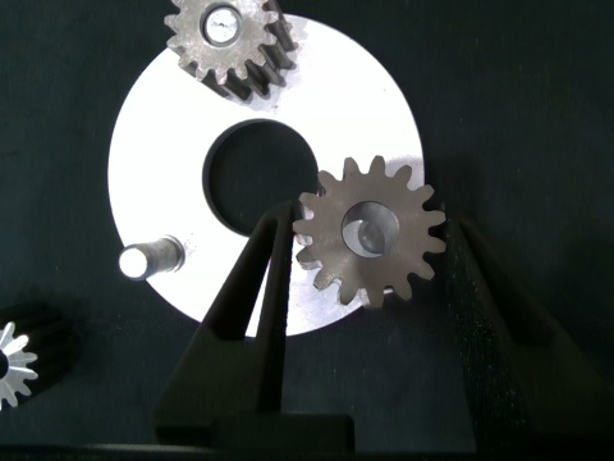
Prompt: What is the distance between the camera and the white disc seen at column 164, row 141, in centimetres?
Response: The camera is 18.0 centimetres from the white disc seen at column 164, row 141.

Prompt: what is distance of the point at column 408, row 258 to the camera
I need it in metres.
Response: Its depth is about 0.112 metres.

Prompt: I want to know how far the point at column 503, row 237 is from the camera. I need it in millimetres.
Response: It's roughly 173 millimetres from the lens.

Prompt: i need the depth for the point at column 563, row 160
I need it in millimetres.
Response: Estimated at 168 millimetres.

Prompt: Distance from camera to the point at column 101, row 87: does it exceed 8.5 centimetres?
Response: yes

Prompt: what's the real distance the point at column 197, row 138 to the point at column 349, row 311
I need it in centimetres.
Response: Approximately 9.8 centimetres.

